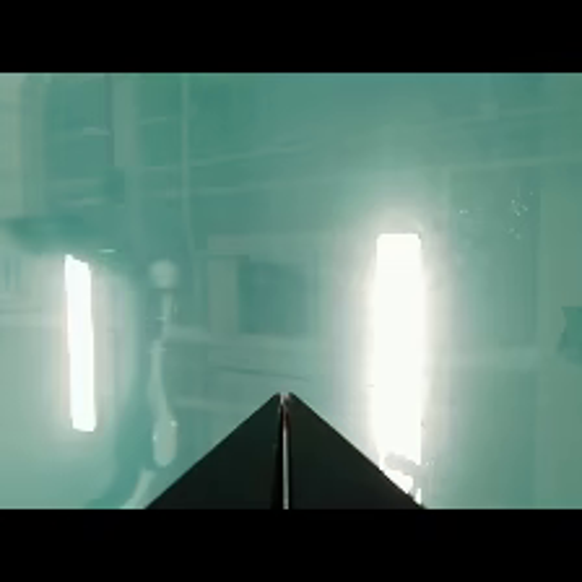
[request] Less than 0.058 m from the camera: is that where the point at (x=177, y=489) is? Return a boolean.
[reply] False
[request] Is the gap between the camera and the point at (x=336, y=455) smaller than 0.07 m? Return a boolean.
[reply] False
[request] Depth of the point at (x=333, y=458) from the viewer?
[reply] ~0.122 m.
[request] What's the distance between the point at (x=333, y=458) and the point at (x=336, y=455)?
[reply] ~0.002 m.
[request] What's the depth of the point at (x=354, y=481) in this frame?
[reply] ~0.111 m.
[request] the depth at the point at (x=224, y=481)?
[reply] ~0.112 m.
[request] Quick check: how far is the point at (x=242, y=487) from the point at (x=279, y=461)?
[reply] ~0.031 m.
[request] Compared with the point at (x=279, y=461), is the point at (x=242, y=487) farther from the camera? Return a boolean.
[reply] False
